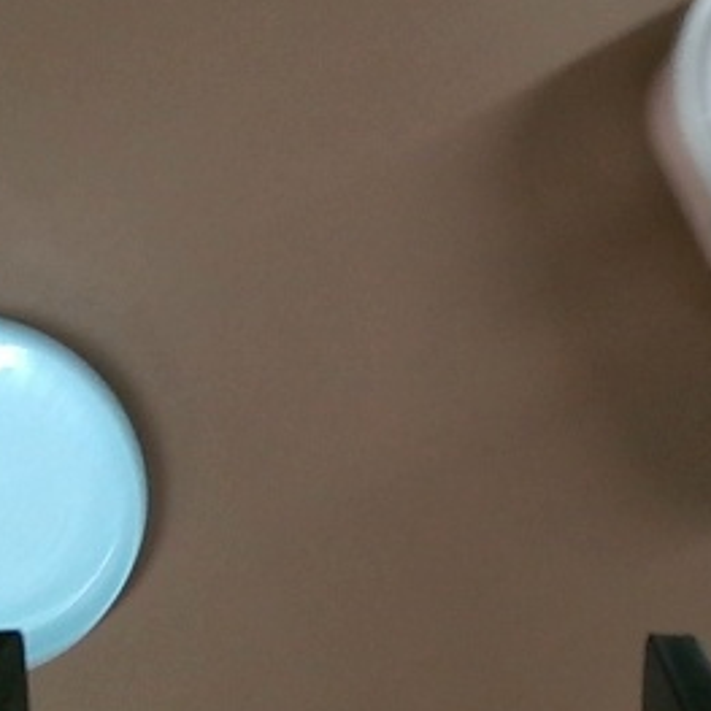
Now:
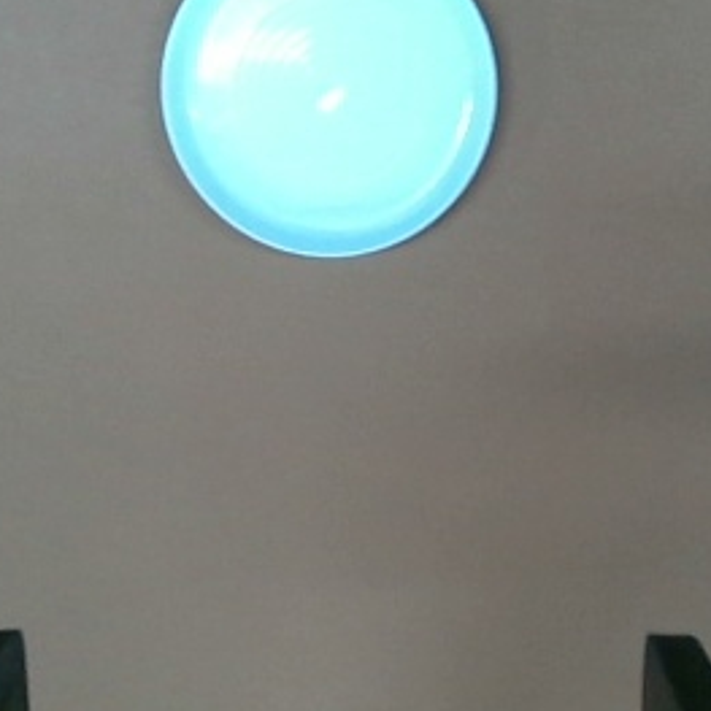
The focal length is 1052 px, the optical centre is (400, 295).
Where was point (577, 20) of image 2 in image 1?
[183, 307]
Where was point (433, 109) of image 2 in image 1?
[79, 458]
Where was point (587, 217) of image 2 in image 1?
[287, 492]
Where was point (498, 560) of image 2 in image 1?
out of view
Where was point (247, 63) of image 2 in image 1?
out of view
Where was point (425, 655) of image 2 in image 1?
out of view
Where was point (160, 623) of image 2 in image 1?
out of view
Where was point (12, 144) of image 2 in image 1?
out of view
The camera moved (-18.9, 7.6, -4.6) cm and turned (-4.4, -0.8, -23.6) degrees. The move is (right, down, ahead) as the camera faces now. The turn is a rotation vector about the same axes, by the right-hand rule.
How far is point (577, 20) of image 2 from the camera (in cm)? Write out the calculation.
Match in image 1: (183, 307)
Lens distortion: small
Corrected for the turn = (183, 307) rotated by (4.4, 0.8, 23.6) degrees = (227, 143)
Parallax in x = 227 - 577 = -350 px
Pixels from centre = 227 - 400 = -173 px
Depth = (focal length · move right - pixels from centre · move ahead) / parallax = (1052 · (-18.9) - (-173) · (-4.6)) / (-350) = (-19882.8 - 795.8) / (-350) = -20678.6 / (-350) = 59.1 cm
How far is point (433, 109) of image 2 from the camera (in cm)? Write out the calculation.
Match in image 1: (79, 458)
Lens distortion: small
Corrected for the turn = (79, 458) rotated by (4.4, 0.8, 23.6) degrees = (74, 240)
Parallax in x = 74 - 433 = -359 px
Pixels from centre = 74 - 400 = -326 px
Depth = (focal length · move right - pixels from centre · move ahead) / parallax = (1052 · (-18.9) - (-326) · (-4.6)) / (-359) = (-19882.8 - 1499.6) / (-359) = -21382.4 / (-359) = 59.6 cm
